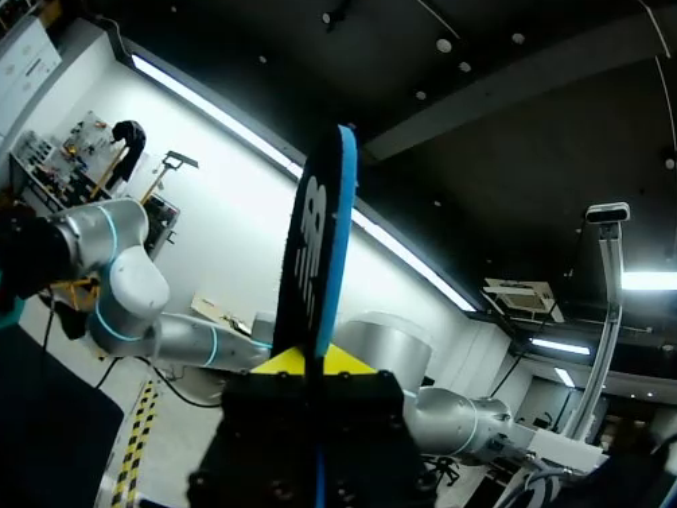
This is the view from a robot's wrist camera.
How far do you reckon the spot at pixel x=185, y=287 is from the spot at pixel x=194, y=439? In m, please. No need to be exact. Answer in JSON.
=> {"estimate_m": 1.69}
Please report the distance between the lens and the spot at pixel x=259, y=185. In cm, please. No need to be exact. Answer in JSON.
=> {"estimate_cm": 310}
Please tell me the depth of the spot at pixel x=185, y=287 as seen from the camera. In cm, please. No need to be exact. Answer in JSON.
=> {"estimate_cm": 273}
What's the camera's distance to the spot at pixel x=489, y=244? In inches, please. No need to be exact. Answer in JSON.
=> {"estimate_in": 156}
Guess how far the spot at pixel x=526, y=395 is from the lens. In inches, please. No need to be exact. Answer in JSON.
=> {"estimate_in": 222}
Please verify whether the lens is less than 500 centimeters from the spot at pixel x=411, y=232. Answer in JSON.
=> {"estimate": true}
